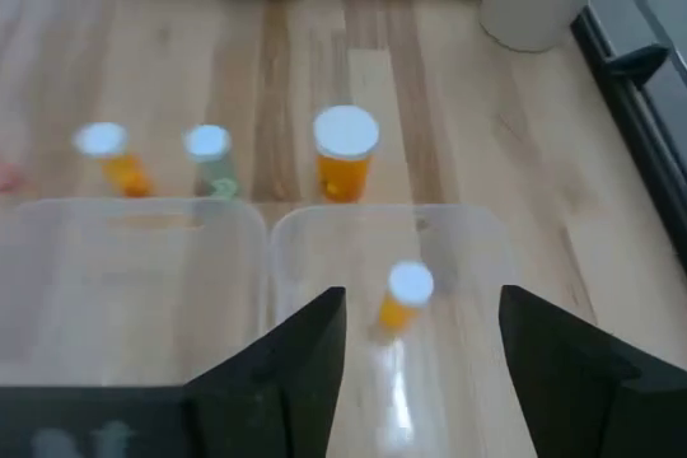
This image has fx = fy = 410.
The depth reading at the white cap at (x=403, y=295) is 234 millimetres.
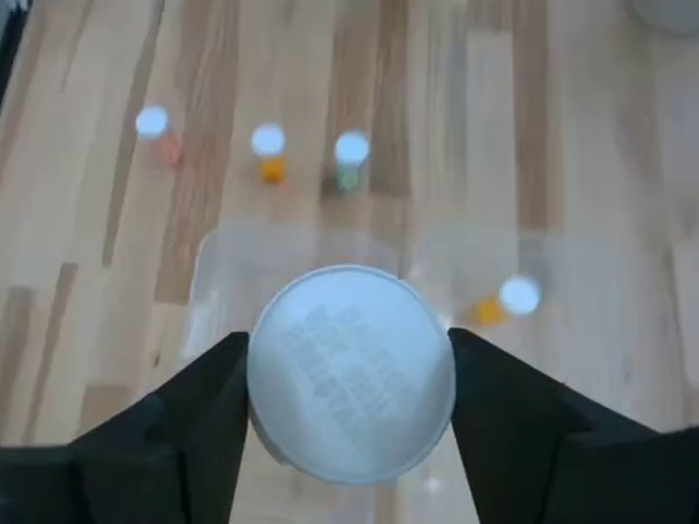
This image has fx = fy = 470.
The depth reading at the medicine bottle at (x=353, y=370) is 94 millimetres.
